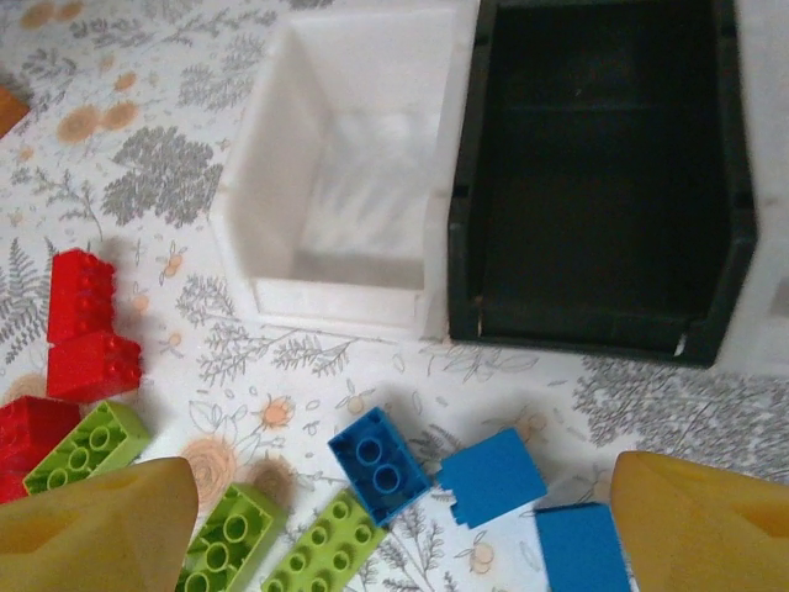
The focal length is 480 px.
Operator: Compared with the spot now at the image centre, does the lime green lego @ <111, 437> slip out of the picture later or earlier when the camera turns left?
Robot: Later
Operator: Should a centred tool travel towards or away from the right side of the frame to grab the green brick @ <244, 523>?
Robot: Away from
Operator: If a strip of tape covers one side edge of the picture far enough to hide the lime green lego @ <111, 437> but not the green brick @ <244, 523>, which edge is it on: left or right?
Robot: Left
